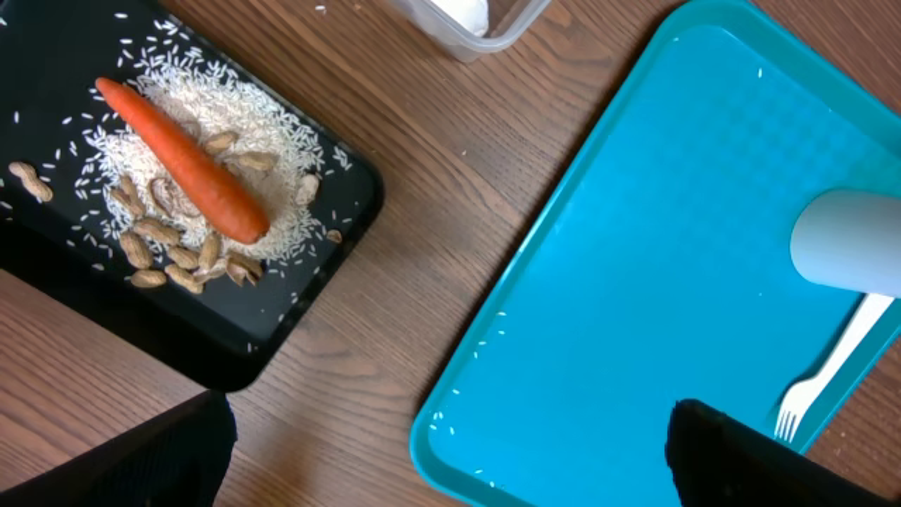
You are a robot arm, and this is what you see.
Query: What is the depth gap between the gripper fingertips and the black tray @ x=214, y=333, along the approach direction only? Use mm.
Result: 199
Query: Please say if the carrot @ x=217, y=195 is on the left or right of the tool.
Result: left
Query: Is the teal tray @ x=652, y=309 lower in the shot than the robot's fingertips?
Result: no
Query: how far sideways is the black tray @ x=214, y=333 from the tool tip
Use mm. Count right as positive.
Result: -172
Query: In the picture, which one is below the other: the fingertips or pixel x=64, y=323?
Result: the fingertips
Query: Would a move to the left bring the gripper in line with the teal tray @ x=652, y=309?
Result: no
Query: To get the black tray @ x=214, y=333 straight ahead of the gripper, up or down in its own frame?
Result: down
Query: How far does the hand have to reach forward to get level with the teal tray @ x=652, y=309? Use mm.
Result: 228
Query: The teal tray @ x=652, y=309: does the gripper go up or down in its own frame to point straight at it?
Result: down
